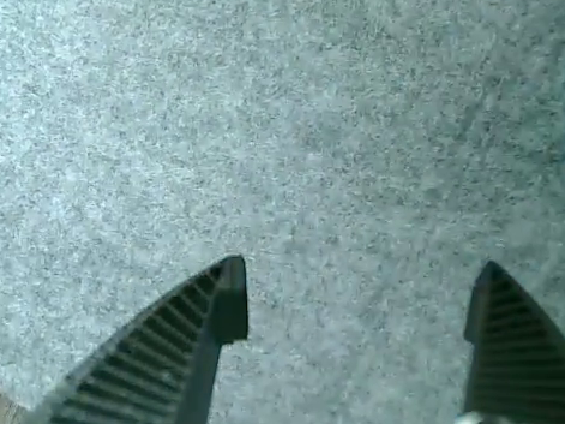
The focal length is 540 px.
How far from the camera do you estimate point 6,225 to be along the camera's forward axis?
29.7 centimetres

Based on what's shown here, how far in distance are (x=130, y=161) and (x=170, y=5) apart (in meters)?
0.083

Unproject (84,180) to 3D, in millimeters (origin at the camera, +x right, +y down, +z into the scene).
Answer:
(-105, -17, 287)

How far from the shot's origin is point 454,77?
0.833 feet

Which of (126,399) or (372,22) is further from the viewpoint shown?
(372,22)

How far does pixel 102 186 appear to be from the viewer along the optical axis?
0.939 ft

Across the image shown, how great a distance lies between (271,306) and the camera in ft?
0.911

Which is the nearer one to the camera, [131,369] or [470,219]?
[131,369]

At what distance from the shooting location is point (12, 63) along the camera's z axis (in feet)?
0.946

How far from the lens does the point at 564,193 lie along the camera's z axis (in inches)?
9.88

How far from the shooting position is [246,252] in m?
0.277

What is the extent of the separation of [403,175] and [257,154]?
0.239ft

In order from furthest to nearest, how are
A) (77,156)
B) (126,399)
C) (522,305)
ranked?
(77,156) → (522,305) → (126,399)

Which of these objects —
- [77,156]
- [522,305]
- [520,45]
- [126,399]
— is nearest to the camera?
[126,399]

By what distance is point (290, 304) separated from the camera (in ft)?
0.905

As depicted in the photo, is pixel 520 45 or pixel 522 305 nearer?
pixel 522 305

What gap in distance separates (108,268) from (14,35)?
0.135 metres

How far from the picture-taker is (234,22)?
0.268 meters

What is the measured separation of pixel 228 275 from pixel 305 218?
0.149 m

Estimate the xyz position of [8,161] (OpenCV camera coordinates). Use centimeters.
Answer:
(-14.9, -2.7, 29.3)

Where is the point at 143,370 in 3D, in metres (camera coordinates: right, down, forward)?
(-0.024, 0.027, 0.095)

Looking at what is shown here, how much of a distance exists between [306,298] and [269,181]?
61 mm

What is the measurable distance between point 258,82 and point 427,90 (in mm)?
82
